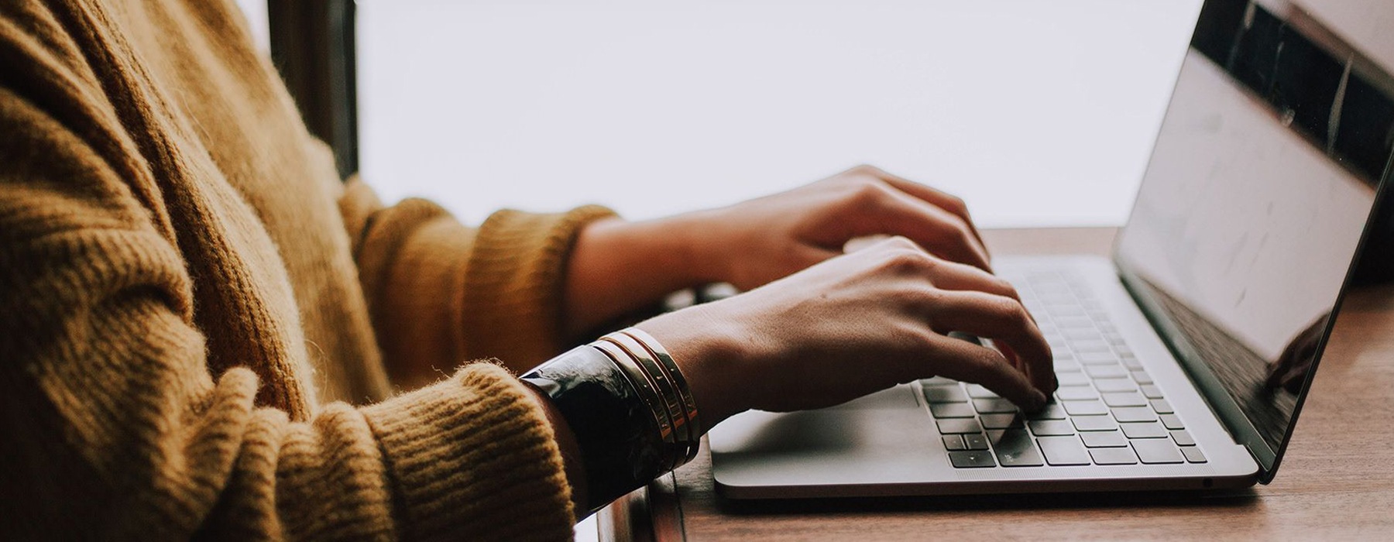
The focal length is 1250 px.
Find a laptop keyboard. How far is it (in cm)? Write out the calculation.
Position in the image: (1082, 399)
Endpoints: (926, 399), (1163, 396)
Apparent size = √((1163 - 926)² + (399 - 396)²) = 237 px
Actual size ≈ 9.8 cm
Depth = focal length · actual size / apparent size = 1250 · 9.8 / 237 = 51.7 cm
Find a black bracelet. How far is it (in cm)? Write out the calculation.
Position in the image: (604, 423)
Endpoints: (564, 353), (641, 485)
Apparent size = √((641 - 564)² + (485 - 353)²) = 153 px
Actual size ≈ 5.7 cm
Depth = focal length · actual size / apparent size = 1250 · 5.7 / 153 = 46.6 cm
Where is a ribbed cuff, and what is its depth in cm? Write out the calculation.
Position in the image: (520, 283)
Endpoints: (495, 355), (545, 215)
Apparent size = √((545 - 495)² + (355 - 215)²) = 149 px
Actual size ≈ 7.6 cm
Depth = focal length · actual size / apparent size = 1250 · 7.6 / 149 = 63.8 cm
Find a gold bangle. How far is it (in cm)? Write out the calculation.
Position in the image: (676, 383)
Endpoints: (637, 327), (700, 446)
Apparent size = √((700 - 637)² + (446 - 327)²) = 135 px
Actual size ≈ 5.1 cm
Depth = focal length · actual size / apparent size = 1250 · 5.1 / 135 = 47.2 cm
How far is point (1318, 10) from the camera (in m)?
0.52
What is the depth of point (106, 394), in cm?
39.2
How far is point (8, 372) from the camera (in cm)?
38.2
